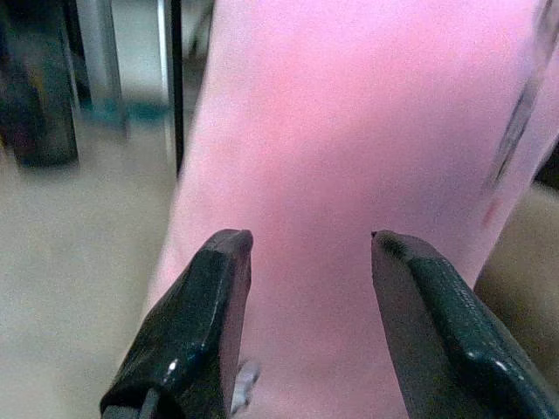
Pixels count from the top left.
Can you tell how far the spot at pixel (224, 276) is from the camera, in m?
~0.070 m
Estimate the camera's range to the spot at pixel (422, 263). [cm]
~7.4 cm
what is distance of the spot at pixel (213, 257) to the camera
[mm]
~75 mm
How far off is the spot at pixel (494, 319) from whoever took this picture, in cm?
~6.2 cm
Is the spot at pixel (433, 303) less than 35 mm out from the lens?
Nope
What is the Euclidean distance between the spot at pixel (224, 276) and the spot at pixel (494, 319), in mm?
~49 mm
